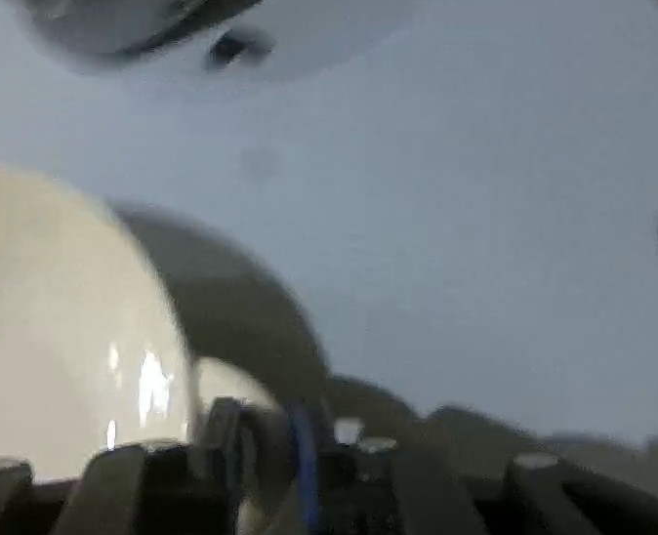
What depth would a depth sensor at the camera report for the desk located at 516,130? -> ~29.8 centimetres
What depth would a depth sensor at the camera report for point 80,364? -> ~19.1 centimetres
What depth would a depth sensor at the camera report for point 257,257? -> ~27.0 centimetres
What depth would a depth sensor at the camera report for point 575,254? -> ~26.4 centimetres
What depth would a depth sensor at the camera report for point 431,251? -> ~26.8 centimetres
